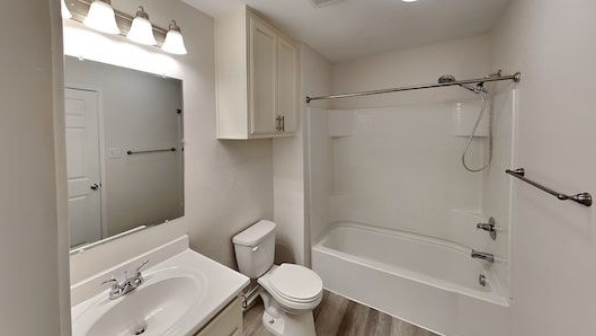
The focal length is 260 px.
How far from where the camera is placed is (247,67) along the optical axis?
1656 millimetres

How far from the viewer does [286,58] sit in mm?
2116

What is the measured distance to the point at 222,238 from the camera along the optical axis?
183 centimetres

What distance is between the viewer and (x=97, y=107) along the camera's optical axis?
3.66ft

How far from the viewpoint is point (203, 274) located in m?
1.23

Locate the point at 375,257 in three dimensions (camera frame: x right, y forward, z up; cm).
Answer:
(80, 275, -95)

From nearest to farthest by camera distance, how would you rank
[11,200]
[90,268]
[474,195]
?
[11,200], [90,268], [474,195]

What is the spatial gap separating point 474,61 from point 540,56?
1189 mm

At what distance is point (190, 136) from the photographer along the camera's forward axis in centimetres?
158

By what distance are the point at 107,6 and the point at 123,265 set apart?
1198 millimetres

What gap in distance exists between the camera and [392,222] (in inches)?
111

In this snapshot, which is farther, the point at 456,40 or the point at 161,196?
the point at 456,40

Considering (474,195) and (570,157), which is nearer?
(570,157)

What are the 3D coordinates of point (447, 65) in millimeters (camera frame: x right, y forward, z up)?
(1368, 2558, 941)

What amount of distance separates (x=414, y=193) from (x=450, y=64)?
1247 millimetres

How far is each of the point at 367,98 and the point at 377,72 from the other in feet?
0.90

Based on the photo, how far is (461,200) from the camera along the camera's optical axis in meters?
2.53

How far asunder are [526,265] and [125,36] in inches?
95.8

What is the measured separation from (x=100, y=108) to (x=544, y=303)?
2283mm

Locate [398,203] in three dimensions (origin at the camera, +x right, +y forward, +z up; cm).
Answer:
(103, 280, -38)

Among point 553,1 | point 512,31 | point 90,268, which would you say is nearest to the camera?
point 90,268

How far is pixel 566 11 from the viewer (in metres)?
1.18

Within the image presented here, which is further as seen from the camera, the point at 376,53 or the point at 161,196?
the point at 376,53
